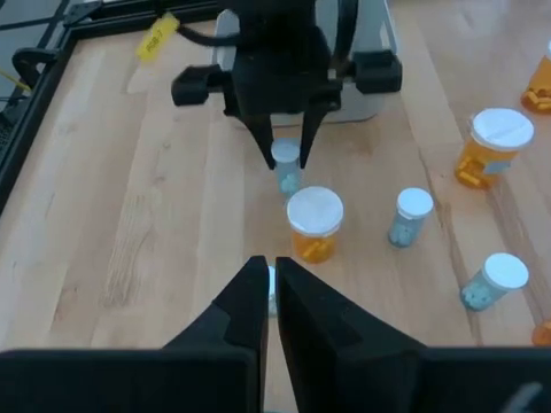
> During a left-to-right gripper sweep in the camera's view, is the white cap at x=316, y=211 reached after or before the gripper's present spot?
after
> To correct an aim that landed on the white cap at x=316, y=211 when the bottle at x=414, y=204 was the target, which way in the image should it move, left or right?
right
> Once the photo is flipped left to right, which side of the frame holds the bottle at x=414, y=204, left or right?
left
